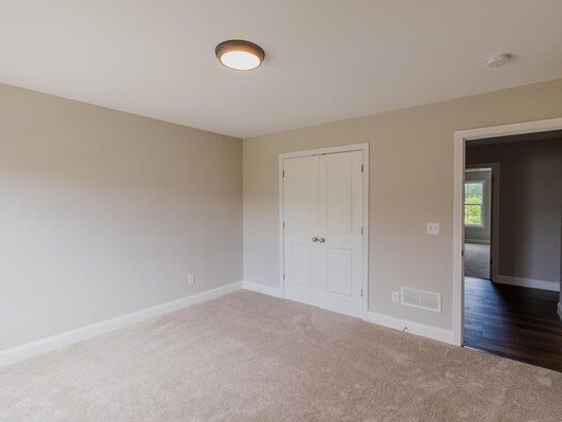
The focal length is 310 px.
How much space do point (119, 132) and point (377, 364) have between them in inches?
136

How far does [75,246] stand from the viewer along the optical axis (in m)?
3.15

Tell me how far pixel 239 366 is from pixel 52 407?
128 cm

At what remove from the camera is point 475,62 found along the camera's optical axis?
2.11 meters

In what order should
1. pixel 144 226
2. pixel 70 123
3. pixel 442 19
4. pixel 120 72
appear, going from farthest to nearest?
pixel 144 226 → pixel 70 123 → pixel 120 72 → pixel 442 19

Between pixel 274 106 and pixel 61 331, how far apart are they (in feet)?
9.92

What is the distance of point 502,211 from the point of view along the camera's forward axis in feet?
16.6

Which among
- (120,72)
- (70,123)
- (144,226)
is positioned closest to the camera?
(120,72)

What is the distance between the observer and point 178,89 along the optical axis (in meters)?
2.77

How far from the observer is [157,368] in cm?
264

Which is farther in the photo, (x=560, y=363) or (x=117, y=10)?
(x=560, y=363)

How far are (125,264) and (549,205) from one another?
242 inches

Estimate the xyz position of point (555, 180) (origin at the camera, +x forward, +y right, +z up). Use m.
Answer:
(4.58, 4.32, 0.48)

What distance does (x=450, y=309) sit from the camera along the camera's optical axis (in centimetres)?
295

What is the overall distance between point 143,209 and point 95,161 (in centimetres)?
70

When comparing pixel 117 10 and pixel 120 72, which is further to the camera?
pixel 120 72

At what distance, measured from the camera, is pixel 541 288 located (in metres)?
4.67

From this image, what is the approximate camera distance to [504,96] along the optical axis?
2588mm

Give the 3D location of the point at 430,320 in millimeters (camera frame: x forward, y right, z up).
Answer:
(3078, 1541, -1128)

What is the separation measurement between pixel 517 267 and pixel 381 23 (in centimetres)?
508

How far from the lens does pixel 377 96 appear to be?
284 cm

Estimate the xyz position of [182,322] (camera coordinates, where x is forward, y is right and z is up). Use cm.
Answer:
(361, -112, -127)
